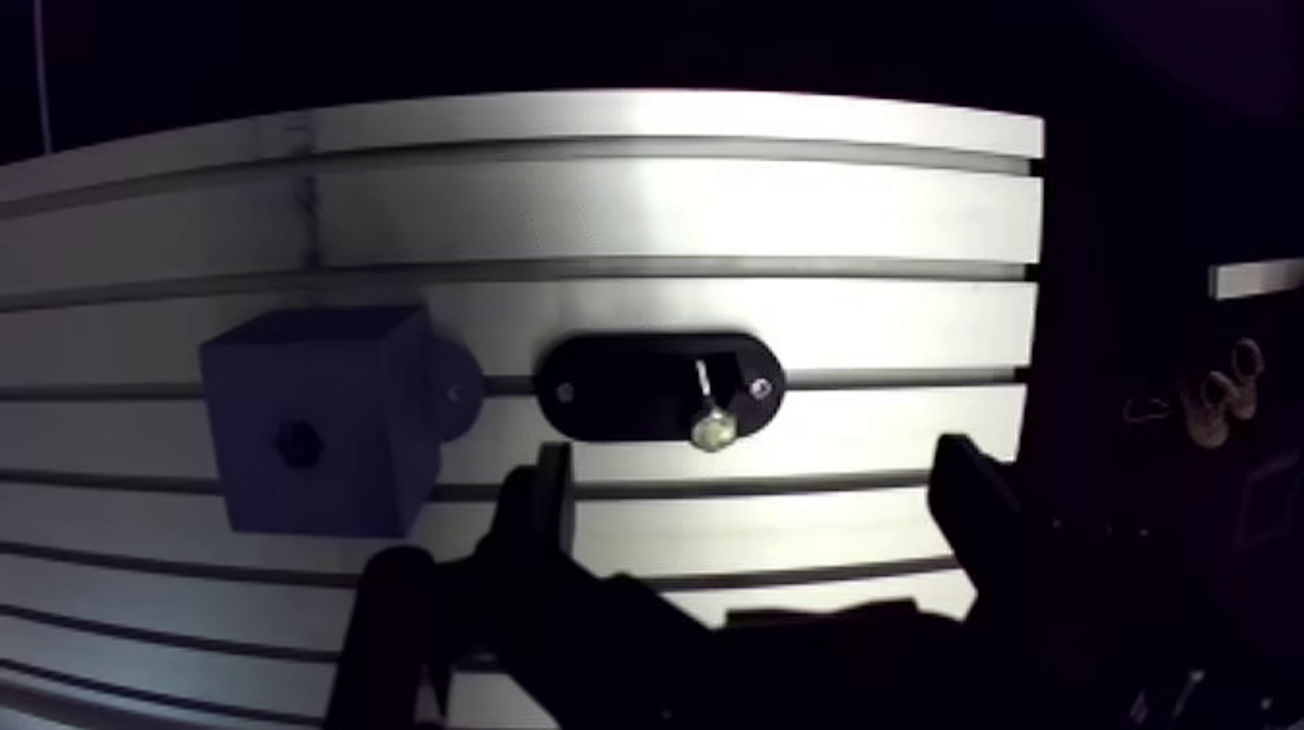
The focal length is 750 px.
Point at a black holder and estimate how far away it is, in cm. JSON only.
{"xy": [621, 379], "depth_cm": 30.5}
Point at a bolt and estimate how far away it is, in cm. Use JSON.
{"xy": [709, 426], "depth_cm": 26.8}
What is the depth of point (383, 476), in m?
0.25
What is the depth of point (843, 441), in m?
0.33
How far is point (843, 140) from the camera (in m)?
0.30
